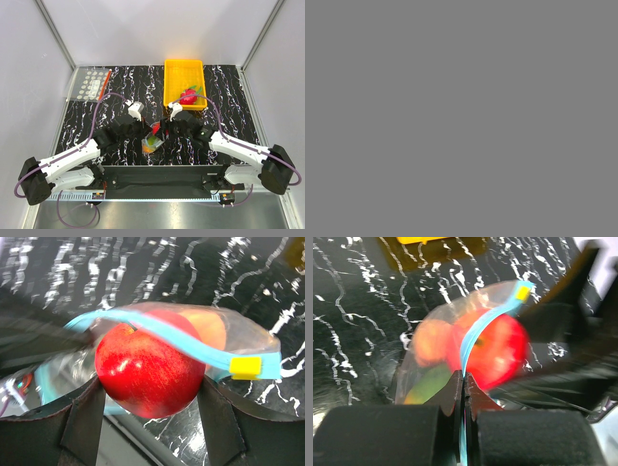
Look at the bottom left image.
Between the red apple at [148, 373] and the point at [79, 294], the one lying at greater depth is the point at [79, 294].
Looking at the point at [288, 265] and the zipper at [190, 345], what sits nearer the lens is the zipper at [190, 345].
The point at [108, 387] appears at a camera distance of 4.8 in.
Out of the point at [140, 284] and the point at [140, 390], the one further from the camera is the point at [140, 284].
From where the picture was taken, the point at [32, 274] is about 16.5 in away.
